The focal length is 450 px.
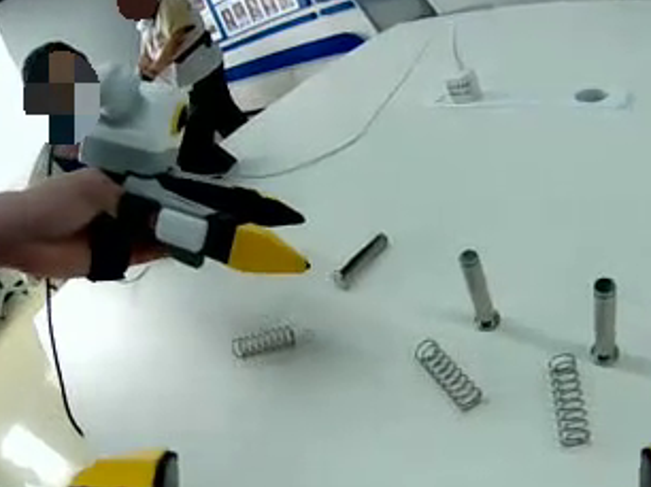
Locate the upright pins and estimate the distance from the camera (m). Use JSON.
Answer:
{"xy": [475, 288], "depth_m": 0.246}

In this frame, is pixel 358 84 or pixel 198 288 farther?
pixel 358 84

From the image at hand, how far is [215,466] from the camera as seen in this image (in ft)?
0.889

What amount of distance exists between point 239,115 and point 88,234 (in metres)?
2.456

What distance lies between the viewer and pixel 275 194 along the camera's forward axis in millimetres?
563

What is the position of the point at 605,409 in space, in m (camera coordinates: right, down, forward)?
(0.139, 0.087, 0.184)

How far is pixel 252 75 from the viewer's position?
3651 millimetres

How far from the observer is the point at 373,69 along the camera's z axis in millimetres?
858

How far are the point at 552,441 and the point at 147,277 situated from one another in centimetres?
50.1

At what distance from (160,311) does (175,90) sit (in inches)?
10.31

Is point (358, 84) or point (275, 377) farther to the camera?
point (358, 84)

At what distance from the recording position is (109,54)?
3.968m

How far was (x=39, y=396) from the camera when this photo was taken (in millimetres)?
1938

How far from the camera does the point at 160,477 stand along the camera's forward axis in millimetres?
94

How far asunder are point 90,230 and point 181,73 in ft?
7.401

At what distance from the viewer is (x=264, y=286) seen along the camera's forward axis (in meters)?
0.412

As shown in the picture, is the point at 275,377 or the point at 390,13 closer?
the point at 275,377

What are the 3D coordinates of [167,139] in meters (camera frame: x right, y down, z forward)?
(-0.111, -0.070, 0.290)
